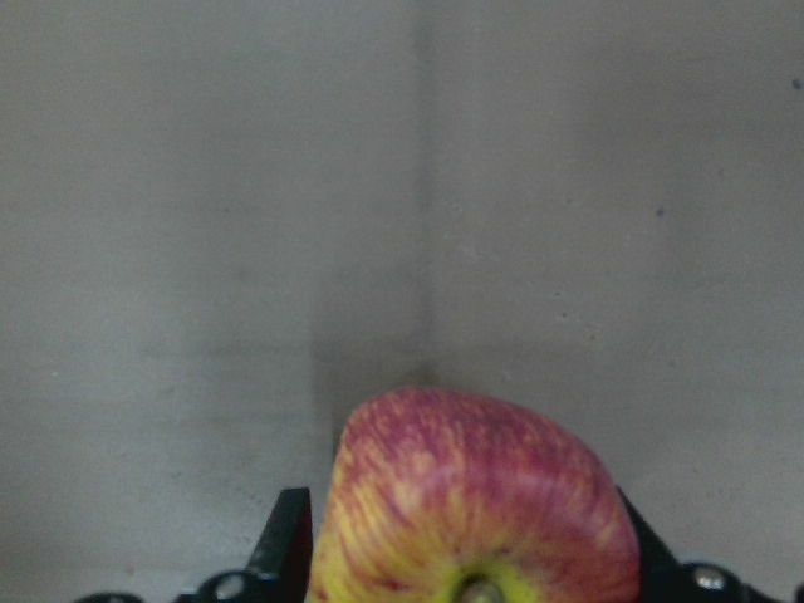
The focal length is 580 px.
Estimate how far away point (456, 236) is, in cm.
15.6
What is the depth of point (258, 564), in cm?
11.0
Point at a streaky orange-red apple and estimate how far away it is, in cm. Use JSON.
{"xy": [478, 503], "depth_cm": 9.7}
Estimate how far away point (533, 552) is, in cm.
9.8
